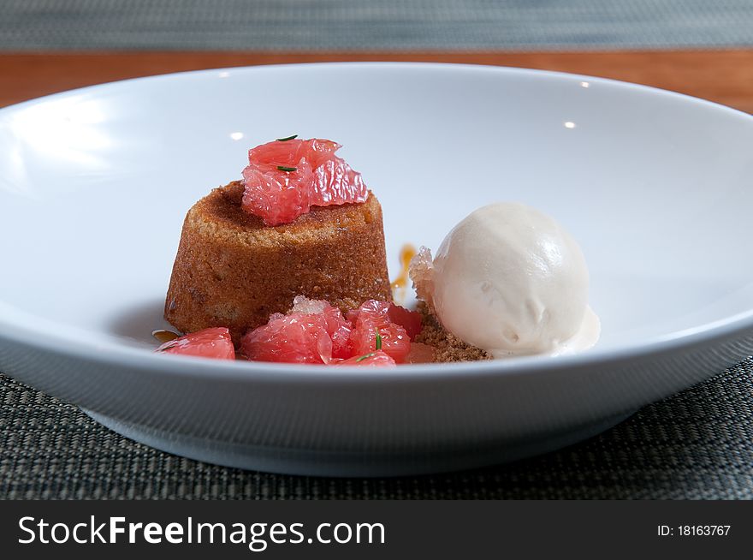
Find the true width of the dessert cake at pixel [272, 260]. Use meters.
The dessert cake at pixel [272, 260] measures 0.063 meters across.
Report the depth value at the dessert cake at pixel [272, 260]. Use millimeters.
The camera is separated from the dessert cake at pixel [272, 260] by 407 millimeters.
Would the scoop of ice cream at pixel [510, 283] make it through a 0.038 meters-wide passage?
no
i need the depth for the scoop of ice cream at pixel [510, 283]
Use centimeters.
The scoop of ice cream at pixel [510, 283] has a depth from the camera of 39.3 centimeters.
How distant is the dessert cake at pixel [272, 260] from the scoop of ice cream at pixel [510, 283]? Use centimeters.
distance from the scoop of ice cream at pixel [510, 283] to the dessert cake at pixel [272, 260] is roughly 6.9 centimeters
